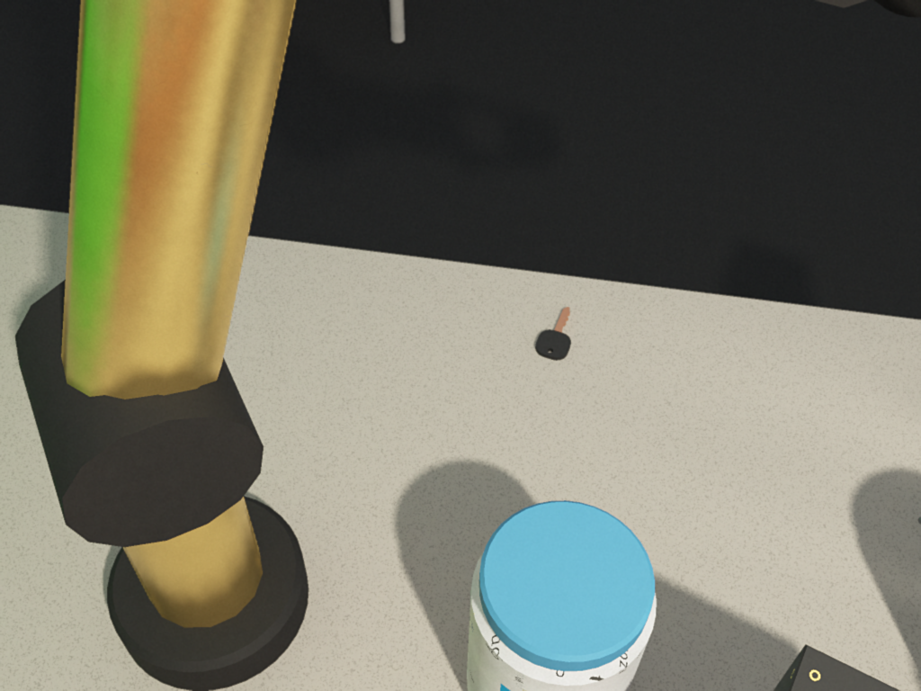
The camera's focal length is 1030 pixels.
Of the key @ x=555, y=340 and the jar @ x=559, y=603, the one in front from the camera's view is the jar.
The distance from the camera to the point at x=235, y=362 is 69.8 centimetres.
The range from the camera to the point at x=508, y=530 is 47.4 centimetres.
The distance between the lens and the point at x=553, y=573 is 46.1 centimetres.
The range from the camera to the point at x=645, y=579 is 45.9 centimetres.
Straight-line distance, the key @ x=555, y=340 to the jar @ x=559, y=603: 28.3 centimetres.
